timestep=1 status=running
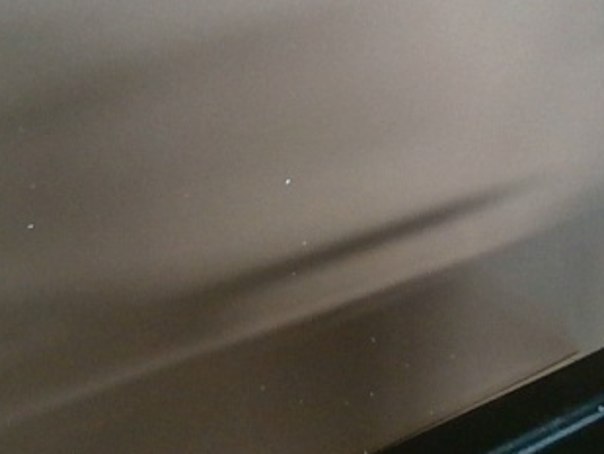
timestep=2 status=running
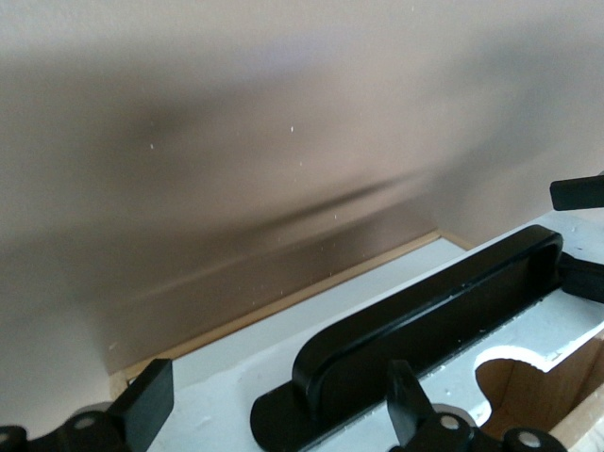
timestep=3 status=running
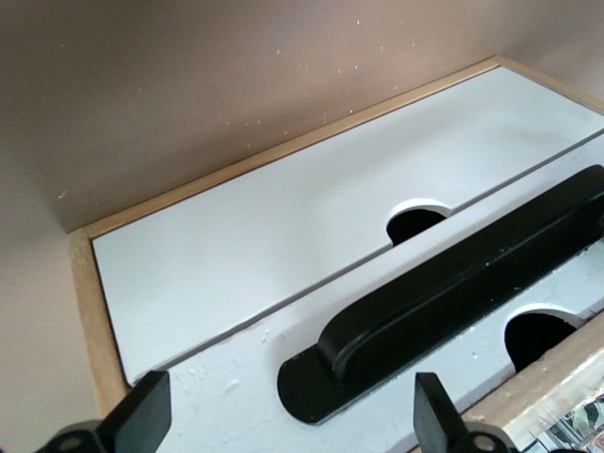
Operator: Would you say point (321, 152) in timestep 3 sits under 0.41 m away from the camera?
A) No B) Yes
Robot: B)
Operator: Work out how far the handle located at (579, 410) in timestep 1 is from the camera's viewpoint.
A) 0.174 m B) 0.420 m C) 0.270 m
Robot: A)
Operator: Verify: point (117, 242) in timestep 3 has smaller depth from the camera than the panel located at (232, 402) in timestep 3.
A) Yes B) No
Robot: B)
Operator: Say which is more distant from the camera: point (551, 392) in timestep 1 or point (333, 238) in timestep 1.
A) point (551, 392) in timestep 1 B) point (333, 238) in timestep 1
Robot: B)
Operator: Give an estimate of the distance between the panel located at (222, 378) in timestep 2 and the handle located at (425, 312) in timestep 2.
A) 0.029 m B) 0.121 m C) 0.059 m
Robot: B)
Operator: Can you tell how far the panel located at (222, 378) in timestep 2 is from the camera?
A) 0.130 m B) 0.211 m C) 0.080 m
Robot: B)
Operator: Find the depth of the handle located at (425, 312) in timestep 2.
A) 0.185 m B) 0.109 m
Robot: A)
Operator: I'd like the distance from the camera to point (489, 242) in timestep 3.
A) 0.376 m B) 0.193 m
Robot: B)
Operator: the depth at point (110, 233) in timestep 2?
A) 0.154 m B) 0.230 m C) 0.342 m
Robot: B)
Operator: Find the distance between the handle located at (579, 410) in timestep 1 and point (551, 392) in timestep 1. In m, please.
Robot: 0.008 m
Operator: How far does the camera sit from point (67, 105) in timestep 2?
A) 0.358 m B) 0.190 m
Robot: B)
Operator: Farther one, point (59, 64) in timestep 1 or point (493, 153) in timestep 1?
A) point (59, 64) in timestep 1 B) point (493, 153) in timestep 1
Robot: B)
